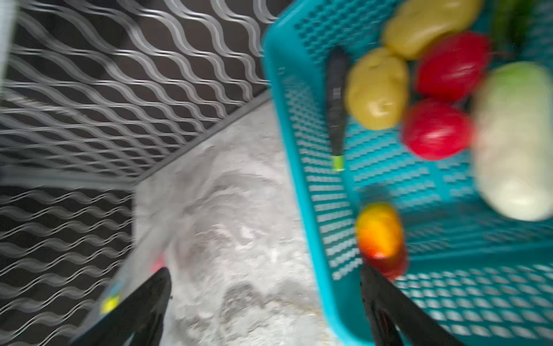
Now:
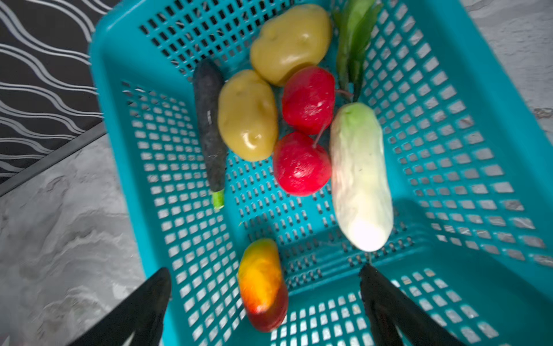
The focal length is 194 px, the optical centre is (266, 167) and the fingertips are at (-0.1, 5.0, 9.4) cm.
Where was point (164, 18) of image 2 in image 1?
[314, 15]
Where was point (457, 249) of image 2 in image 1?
out of view
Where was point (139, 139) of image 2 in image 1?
[290, 114]
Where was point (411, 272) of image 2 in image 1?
out of view
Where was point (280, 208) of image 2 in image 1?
[400, 177]
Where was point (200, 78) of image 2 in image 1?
[332, 61]
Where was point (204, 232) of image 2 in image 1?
[325, 185]
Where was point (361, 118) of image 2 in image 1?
[524, 76]
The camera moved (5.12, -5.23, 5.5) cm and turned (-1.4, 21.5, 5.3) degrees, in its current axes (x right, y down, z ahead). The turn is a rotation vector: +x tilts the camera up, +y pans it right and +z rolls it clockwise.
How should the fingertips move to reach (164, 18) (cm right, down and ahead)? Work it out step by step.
In image 1: (314, 15)
Lens distortion: small
With the camera's turn undone = (314, 15) rotated by (1.4, -21.5, -5.3) degrees = (226, 8)
Disparity in x = 226 - 164 = 62 px
Pixels from centre = 226 - 266 = -40 px
Depth = (focal length × move right - pixels from centre × move ahead) / disparity = (194 × 5.12 - (-40) × 5.5) / 62 = (993.28 - (-220)) / 62 = 1213.28 / 62 = 19.6 cm
Right of the camera ≈ -10.4 cm
Down from the camera ≈ -14.2 cm
From the fingertips = (right, down, depth) - fingertips = (-10.4, -14.2, 19.6) - (-0.1, 5.0, 9.4) = (-10.3, -19.2, 10.2) cm
Would closing now pinch that exact spot? no
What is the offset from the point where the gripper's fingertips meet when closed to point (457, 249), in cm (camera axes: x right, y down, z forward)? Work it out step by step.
In image 1: out of view, so can't triangulate
Estimated depth ≈ 16.5 cm
Right of the camera ≈ 16.3 cm
Down from the camera ≈ 6.5 cm
From the fingertips = (right, down, depth) - fingertips = (16.3, 6.5, 16.5) - (-0.1, 5.0, 9.4) = (16.4, 1.5, 7.1) cm
Would closing now pinch that exact spot? no
